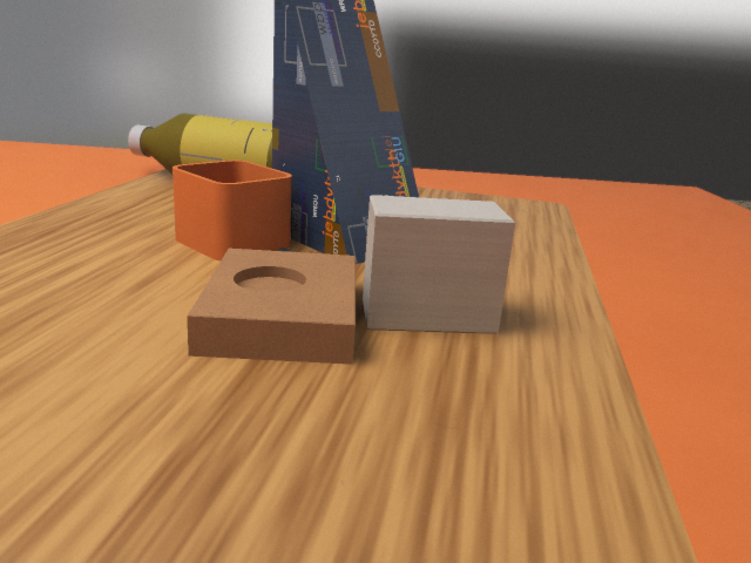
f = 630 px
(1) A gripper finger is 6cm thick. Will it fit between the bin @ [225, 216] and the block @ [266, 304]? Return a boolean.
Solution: false
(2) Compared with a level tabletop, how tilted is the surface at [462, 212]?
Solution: 1 degree
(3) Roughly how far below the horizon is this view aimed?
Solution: 21 degrees
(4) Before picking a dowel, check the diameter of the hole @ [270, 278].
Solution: 4cm
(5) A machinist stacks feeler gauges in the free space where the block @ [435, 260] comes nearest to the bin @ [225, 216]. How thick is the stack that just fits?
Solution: 10cm
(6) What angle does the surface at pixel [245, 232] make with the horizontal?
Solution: 90 degrees
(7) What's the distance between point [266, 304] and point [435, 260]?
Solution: 9cm
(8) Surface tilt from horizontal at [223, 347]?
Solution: 90 degrees
